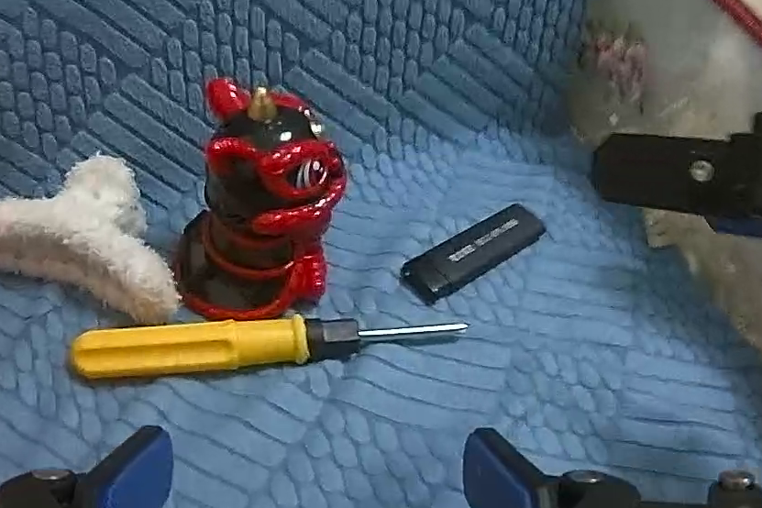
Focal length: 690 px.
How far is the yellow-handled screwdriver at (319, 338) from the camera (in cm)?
29.1
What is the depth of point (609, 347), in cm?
29.8
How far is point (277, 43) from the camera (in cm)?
32.5
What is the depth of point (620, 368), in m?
0.290
